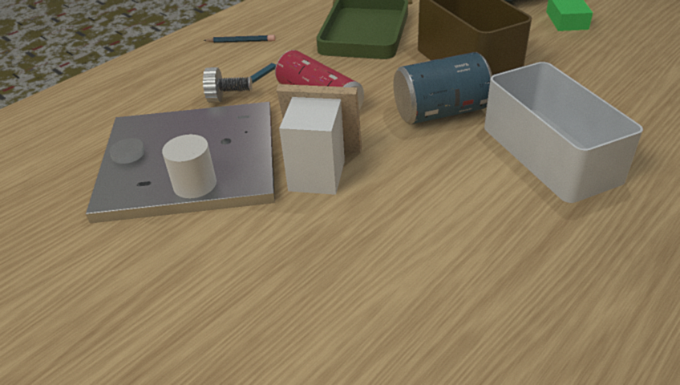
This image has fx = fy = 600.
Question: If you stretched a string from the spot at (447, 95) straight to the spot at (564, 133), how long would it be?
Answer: 15 cm

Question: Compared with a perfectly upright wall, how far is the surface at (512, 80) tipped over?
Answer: 0 deg

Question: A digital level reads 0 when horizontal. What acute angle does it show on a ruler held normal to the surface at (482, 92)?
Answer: 9 deg

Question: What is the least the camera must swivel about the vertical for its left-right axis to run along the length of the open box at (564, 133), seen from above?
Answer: 67 deg

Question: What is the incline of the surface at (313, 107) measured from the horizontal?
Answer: 0 deg

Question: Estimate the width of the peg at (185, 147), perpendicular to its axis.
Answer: 5 cm

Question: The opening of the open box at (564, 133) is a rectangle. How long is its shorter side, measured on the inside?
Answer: 8 cm

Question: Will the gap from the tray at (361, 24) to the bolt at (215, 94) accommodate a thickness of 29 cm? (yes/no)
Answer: no

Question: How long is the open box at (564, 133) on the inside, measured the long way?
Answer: 16 cm

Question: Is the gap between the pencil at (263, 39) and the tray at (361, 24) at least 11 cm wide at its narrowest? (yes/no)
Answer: no

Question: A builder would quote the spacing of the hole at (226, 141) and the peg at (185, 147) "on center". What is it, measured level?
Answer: 8 cm

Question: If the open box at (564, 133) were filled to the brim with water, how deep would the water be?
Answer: 7 cm

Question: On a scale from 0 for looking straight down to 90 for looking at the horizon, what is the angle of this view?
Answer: 49 deg

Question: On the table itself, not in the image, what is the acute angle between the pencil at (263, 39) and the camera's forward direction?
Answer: 86 deg

